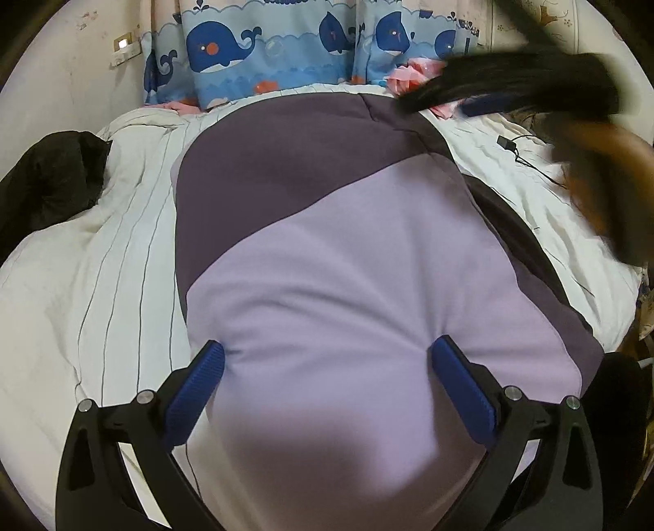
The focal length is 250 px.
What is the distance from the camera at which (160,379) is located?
189 millimetres

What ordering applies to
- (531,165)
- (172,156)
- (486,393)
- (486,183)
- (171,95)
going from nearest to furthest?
(486,393), (486,183), (531,165), (172,156), (171,95)

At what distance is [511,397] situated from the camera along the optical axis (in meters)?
0.059

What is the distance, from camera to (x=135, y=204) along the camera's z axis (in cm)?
40.2

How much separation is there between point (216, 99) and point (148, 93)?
1.018ft

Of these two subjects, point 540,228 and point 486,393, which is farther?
point 540,228

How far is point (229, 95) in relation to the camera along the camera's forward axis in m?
0.707

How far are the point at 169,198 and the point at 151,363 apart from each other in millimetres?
339

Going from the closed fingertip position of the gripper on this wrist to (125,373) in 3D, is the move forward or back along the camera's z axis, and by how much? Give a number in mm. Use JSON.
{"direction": "forward", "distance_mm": 52}

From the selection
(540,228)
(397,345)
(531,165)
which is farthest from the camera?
(531,165)

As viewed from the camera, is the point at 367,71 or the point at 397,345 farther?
the point at 367,71

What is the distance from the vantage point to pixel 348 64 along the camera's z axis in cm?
80.1

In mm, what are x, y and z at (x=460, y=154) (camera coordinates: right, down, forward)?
(285, -255, 443)

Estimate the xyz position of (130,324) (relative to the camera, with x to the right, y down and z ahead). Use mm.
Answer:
(-232, 60, 223)

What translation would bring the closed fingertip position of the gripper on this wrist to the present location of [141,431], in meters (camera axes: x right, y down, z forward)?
(-0.053, 0.011, -0.085)

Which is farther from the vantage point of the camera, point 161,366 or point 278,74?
point 278,74

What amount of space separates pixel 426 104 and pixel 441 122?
25.15 inches

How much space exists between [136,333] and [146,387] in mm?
69

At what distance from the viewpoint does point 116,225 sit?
35.6cm

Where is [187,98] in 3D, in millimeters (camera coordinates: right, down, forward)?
(-542, -673, 684)

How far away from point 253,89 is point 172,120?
1.054ft

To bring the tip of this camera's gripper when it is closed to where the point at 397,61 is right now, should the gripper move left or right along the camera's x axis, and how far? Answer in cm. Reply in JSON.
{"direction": "right", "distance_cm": 28.0}

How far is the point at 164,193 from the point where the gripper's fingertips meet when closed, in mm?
482

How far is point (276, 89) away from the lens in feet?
2.469

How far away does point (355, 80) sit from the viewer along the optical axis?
0.787 m

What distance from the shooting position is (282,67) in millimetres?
706

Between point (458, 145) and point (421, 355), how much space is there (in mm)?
558
